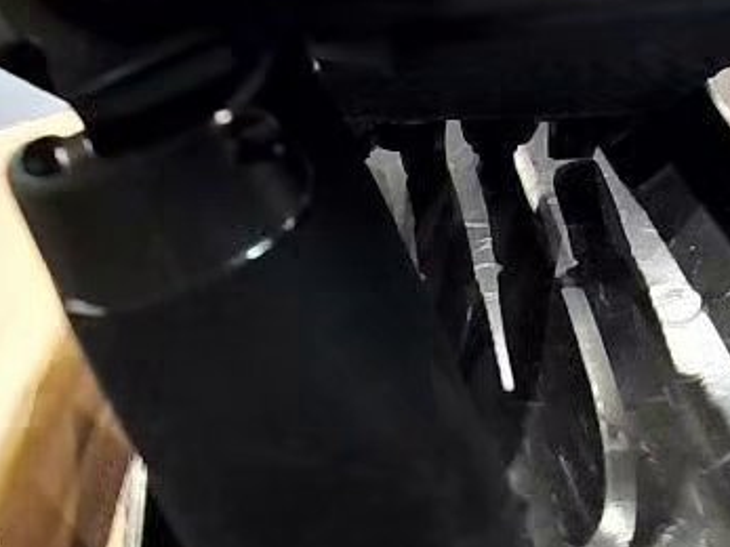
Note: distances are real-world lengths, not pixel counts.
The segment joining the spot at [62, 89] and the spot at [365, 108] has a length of 0.029 metres.
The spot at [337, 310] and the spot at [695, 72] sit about 0.043 metres from each other.
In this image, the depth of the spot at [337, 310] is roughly 0.049 metres.
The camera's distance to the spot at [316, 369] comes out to 0.049 metres.
